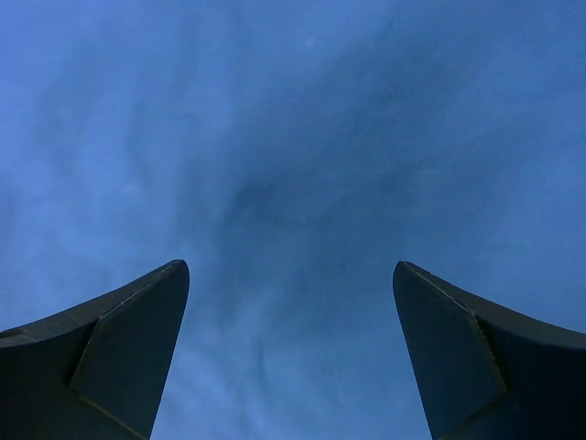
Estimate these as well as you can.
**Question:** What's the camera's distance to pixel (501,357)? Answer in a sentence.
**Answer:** Measured from the camera, pixel (501,357) is 7.1 centimeters away.

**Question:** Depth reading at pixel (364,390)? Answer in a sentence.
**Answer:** From the viewpoint of this photo, pixel (364,390) is 18.8 centimeters away.

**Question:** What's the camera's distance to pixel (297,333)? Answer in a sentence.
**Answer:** The range from the camera to pixel (297,333) is 18.2 centimeters.

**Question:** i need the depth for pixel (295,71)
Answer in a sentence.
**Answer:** The z-distance from the camera to pixel (295,71) is 16.0 centimeters.

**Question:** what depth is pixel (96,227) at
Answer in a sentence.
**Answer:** The camera sees pixel (96,227) at a depth of 17.1 centimeters.

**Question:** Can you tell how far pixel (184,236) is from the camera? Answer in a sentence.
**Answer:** In this image, the depth of pixel (184,236) is roughly 17.2 centimeters.

